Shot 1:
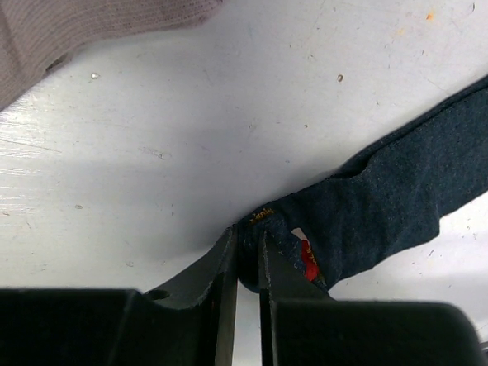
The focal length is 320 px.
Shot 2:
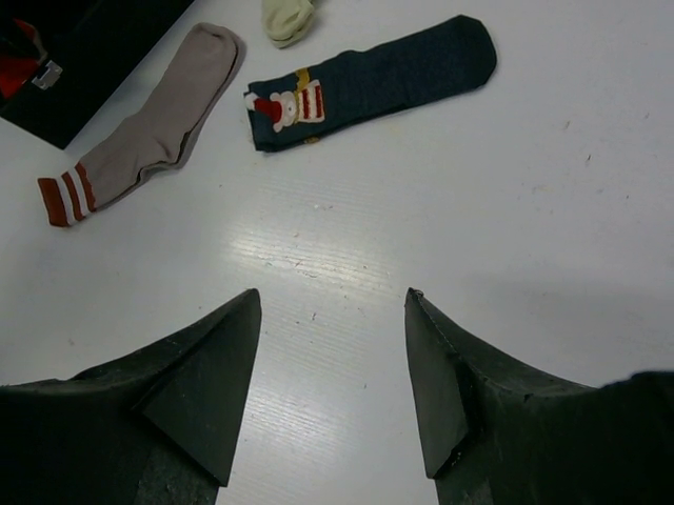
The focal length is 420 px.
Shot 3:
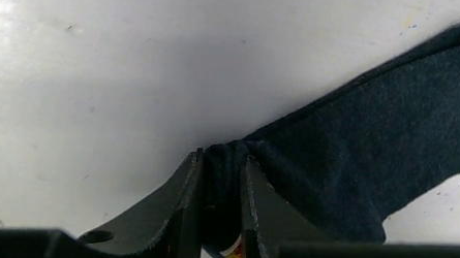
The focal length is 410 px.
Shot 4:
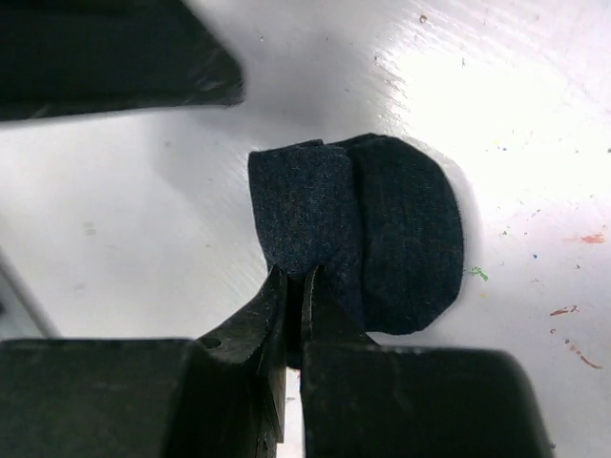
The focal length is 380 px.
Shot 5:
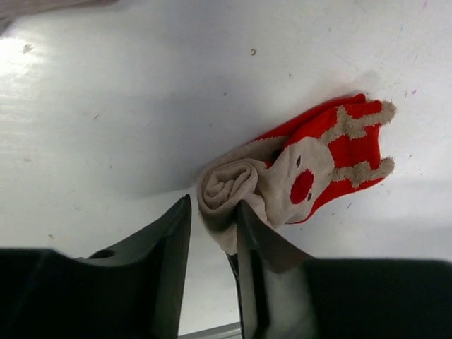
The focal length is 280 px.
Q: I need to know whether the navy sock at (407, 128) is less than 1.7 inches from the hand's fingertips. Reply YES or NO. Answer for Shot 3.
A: NO
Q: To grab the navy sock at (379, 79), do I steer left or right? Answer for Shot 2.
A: right
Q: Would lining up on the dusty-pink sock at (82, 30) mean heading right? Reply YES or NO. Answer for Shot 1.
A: NO
